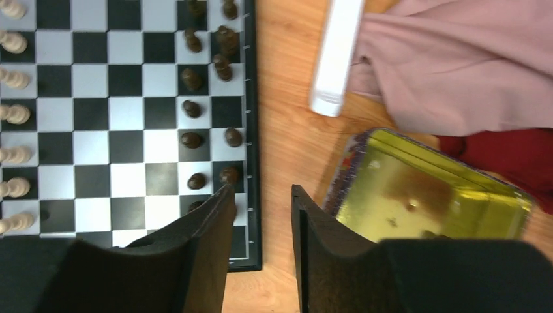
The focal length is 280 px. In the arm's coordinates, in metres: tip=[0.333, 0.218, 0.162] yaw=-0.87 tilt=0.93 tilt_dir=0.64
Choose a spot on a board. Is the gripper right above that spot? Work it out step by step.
Board: pixel (110, 167)
Where the gripper would land: (257, 182)
Offset right in the picture: about -0.138 m
Offset up in the picture: about 0.013 m
Picture right, in the arm's axes = (cos(yaw), sin(yaw)) = (cos(-0.87), sin(-0.87)) = (0.645, -0.764)
Picture up, in the arm's axes = (-sin(yaw), cos(yaw)) = (0.764, 0.645)
Move = offset right * picture right + offset up * picture up = -0.138 * (0.645, -0.764) + 0.013 * (0.764, 0.645) = (-0.079, 0.114) m
New position = tip + move = (0.333, 0.218) + (-0.079, 0.114) = (0.254, 0.332) m
Distance to move = sqrt((-0.079)^2 + 0.114^2) = 0.139 m
Lined up (within 0.02 m)? 0.139 >= 0.02, so no
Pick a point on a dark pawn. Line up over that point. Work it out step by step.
Dark pawn: pixel (222, 64)
Where the gripper would land: (257, 182)
Offset right in the picture: about -0.032 m
Offset up in the picture: about 0.100 m
Picture right, in the arm's axes = (cos(yaw), sin(yaw)) = (cos(-0.87), sin(-0.87)) = (0.645, -0.764)
Picture up, in the arm's axes = (-sin(yaw), cos(yaw)) = (0.764, 0.645)
Move = offset right * picture right + offset up * picture up = -0.032 * (0.645, -0.764) + 0.100 * (0.764, 0.645) = (0.056, 0.089) m
New position = tip + move = (0.333, 0.218) + (0.056, 0.089) = (0.389, 0.307) m
Distance to move = sqrt(0.056^2 + 0.089^2) = 0.105 m
Lined up before moving (within 0.02 m)? 0.105 >= 0.02, so no
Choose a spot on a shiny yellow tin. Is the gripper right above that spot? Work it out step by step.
Shiny yellow tin: pixel (407, 193)
Where the gripper would land: (257, 182)
Offset right in the picture: about 0.161 m
Offset up in the picture: about -0.013 m
Picture right, in the arm's axes = (cos(yaw), sin(yaw)) = (cos(-0.87), sin(-0.87)) = (0.645, -0.764)
Picture up, in the arm's axes = (-sin(yaw), cos(yaw)) = (0.764, 0.645)
Move = offset right * picture right + offset up * picture up = 0.161 * (0.645, -0.764) + (-0.013) * (0.764, 0.645) = (0.094, -0.131) m
New position = tip + move = (0.333, 0.218) + (0.094, -0.131) = (0.427, 0.087) m
Distance to move = sqrt(0.094^2 + (-0.131)^2) = 0.161 m
Lined up (within 0.02 m)? 0.161 >= 0.02, so no
